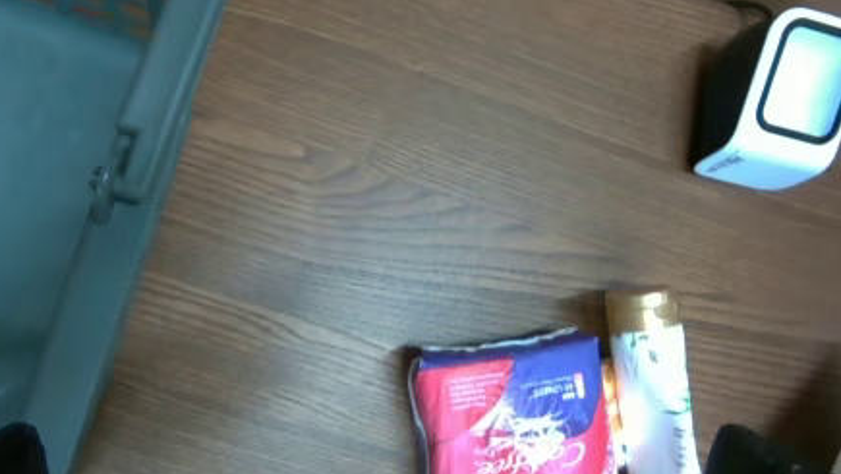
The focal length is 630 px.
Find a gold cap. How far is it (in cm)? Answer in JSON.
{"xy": [642, 310], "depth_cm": 44.0}
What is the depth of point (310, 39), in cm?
48.1
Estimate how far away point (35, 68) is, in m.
0.416
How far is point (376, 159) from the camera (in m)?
0.479
